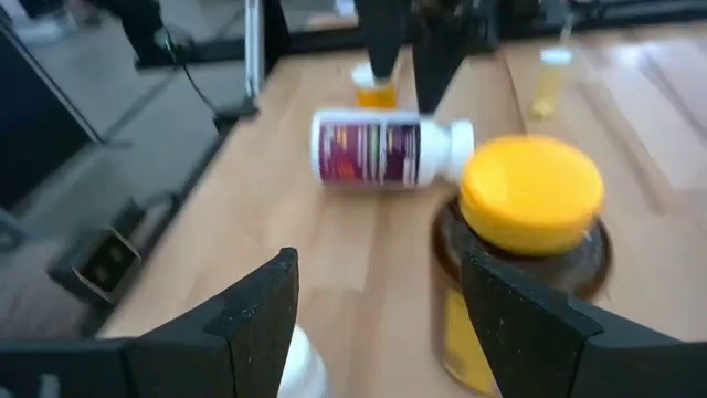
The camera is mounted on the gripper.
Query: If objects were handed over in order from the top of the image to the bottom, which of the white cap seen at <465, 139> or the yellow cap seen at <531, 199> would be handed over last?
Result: the yellow cap
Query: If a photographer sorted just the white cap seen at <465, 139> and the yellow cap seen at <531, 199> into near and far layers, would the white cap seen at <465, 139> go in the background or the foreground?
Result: the background
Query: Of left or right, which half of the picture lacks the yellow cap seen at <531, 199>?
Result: left
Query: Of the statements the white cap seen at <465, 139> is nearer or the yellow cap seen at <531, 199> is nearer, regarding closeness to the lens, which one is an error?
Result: the white cap is nearer
